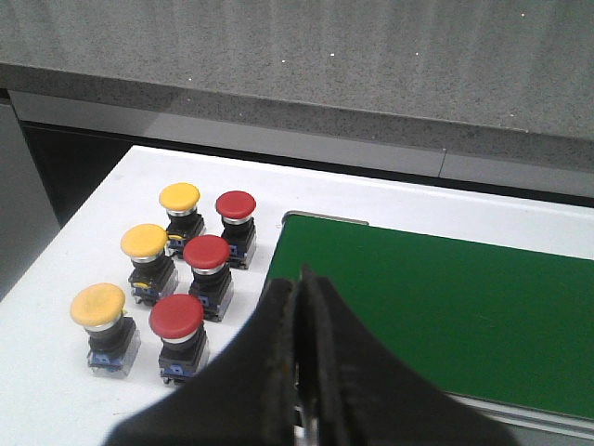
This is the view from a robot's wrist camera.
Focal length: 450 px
Input: So how far is pixel (x=74, y=280) from pixel (x=49, y=376)? [cm]
Output: 10.1cm
Input: From this vantage point, how far off is pixel (x=115, y=347)? [cm]
Output: 36.1cm
Input: Report the point-to-point distance between pixel (x=115, y=347) and pixel (x=86, y=134). [cm]
Output: 39.1cm
Input: Say whether pixel (x=74, y=280) is located less than 20cm from the camera that shot this. Return a boolean.
Output: False
